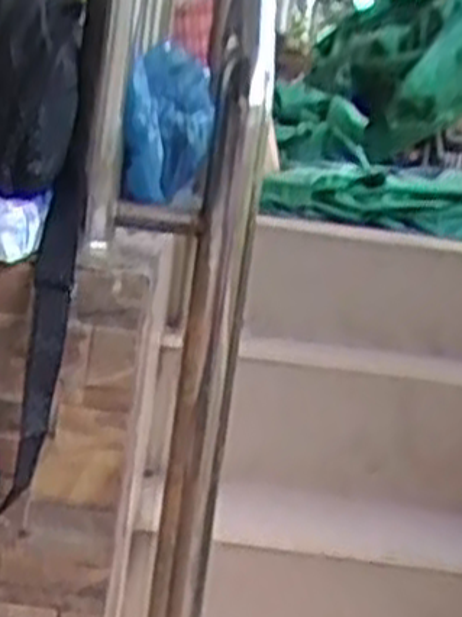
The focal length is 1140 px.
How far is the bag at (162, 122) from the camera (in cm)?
106.3
